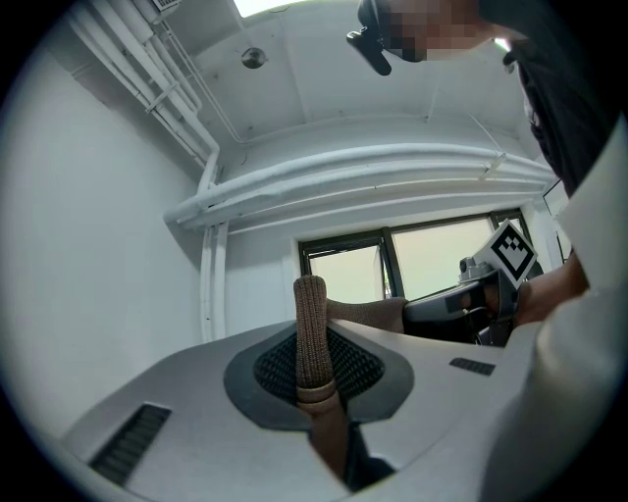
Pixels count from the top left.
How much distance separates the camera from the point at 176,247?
46.1 inches.
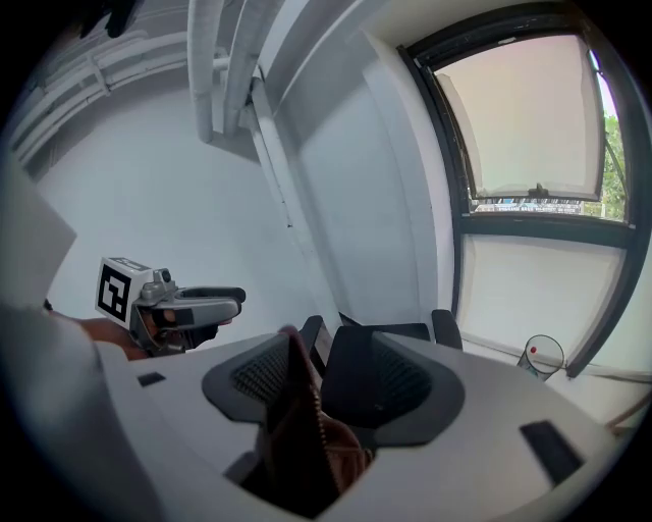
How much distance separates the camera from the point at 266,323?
51.1 inches.
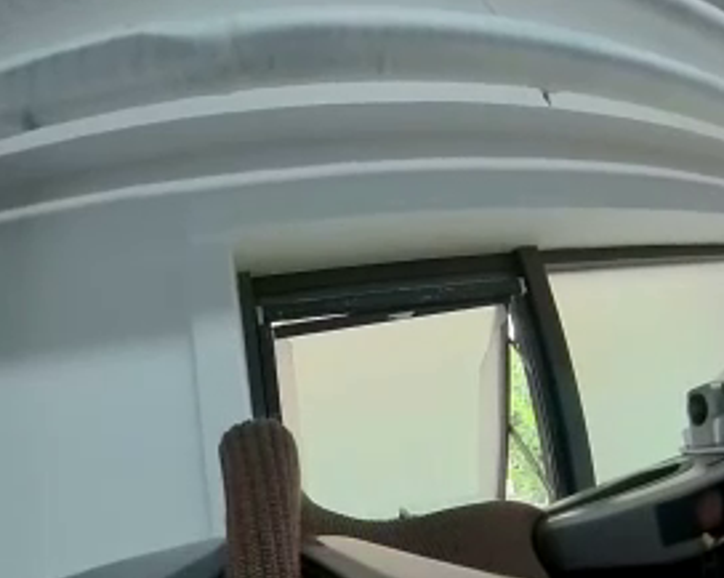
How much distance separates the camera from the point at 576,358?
54.2 inches.
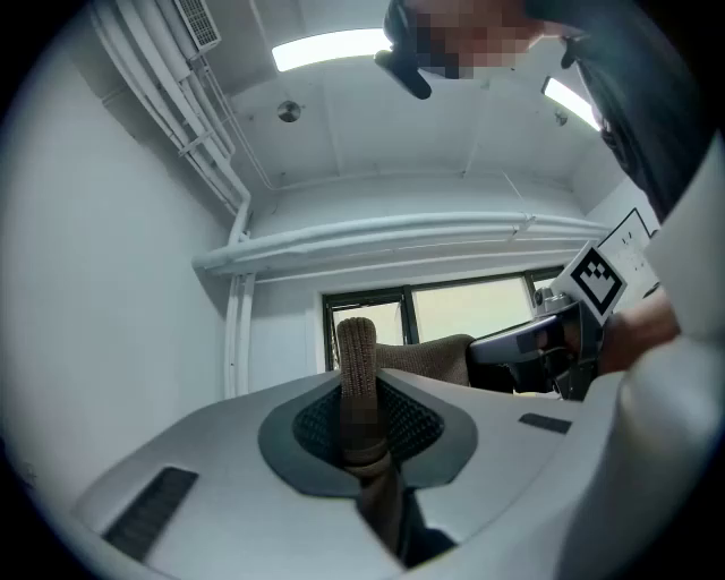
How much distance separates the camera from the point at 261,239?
48.2 inches.
